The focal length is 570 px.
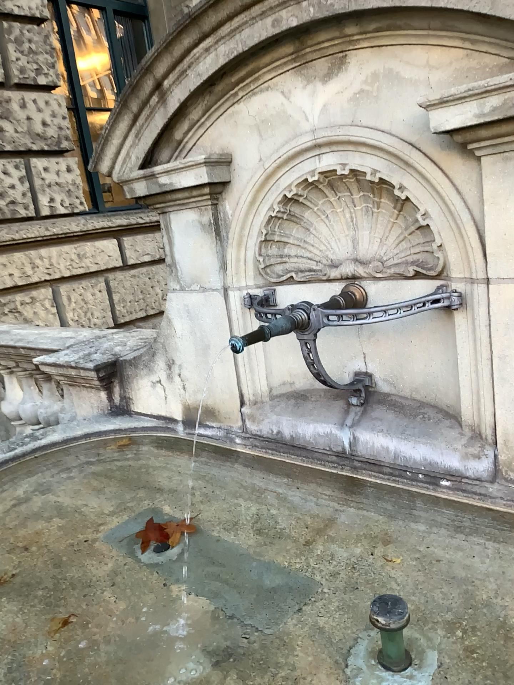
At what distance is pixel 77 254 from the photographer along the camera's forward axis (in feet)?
15.7

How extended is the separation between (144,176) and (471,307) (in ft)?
3.91

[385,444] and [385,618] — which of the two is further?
[385,444]

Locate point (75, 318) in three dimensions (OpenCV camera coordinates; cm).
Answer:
(-152, -14, 478)

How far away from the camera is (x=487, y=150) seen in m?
1.31

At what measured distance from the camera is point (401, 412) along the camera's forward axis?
1.74 meters

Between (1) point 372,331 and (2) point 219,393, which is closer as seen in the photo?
(1) point 372,331

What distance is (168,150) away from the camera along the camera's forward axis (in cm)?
201

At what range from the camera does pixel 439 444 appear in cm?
162

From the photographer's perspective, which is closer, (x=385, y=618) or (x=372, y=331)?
(x=385, y=618)

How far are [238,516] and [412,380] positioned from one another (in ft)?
2.94

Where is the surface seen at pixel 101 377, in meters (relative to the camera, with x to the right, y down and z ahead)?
(-0.72, 0.20, 2.67)

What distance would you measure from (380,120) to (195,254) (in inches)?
32.8

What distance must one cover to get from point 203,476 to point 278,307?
828mm

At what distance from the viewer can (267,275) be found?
1960 mm

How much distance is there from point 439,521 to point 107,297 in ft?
12.7

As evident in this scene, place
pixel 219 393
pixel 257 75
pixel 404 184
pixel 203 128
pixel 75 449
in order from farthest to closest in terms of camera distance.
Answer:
pixel 75 449 → pixel 219 393 → pixel 203 128 → pixel 257 75 → pixel 404 184

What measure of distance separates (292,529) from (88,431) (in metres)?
1.03

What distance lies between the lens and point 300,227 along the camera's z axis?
1864mm

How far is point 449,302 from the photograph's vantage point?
1.51 m

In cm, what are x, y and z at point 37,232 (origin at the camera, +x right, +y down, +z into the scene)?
(-175, -82, 456)

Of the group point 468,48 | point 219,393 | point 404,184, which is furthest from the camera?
point 219,393

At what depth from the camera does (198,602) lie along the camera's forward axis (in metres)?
1.33
